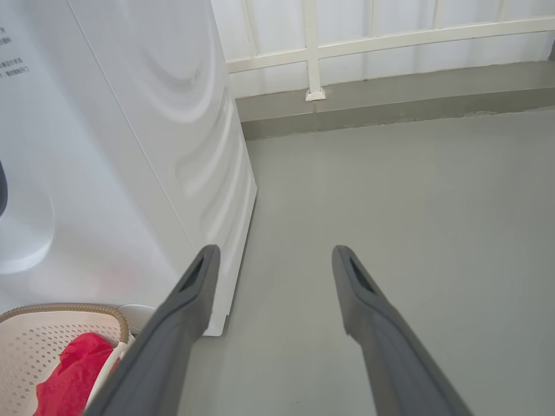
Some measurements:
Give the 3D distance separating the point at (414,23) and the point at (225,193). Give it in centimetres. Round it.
95 centimetres
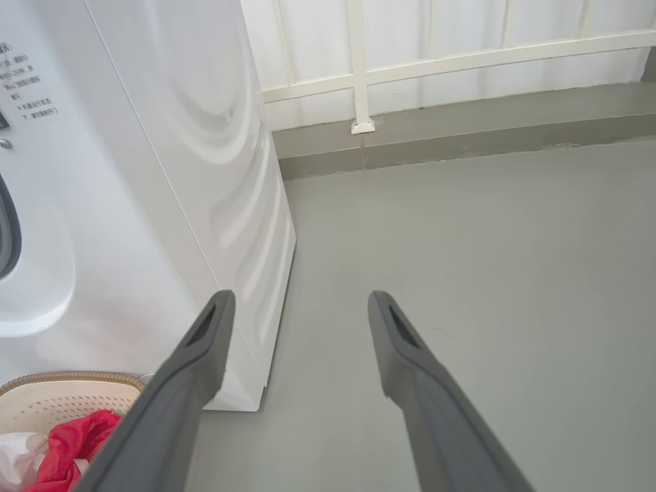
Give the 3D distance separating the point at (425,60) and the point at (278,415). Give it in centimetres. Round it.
103 centimetres
